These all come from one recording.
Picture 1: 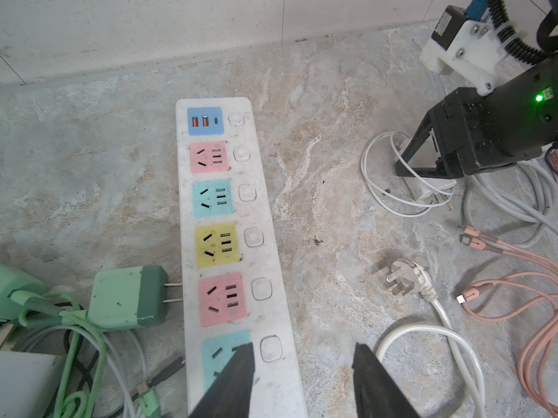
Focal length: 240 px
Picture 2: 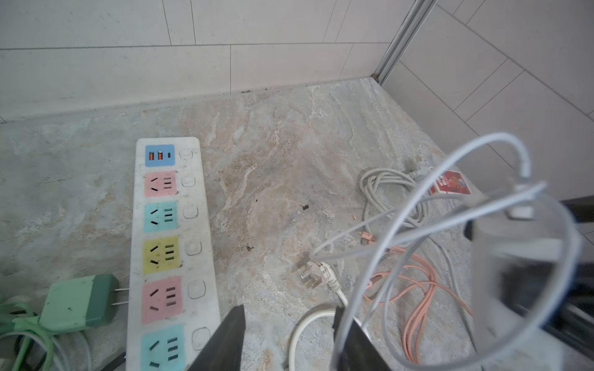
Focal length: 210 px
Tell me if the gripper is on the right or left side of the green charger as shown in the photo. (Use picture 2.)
right
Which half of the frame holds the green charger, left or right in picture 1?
left
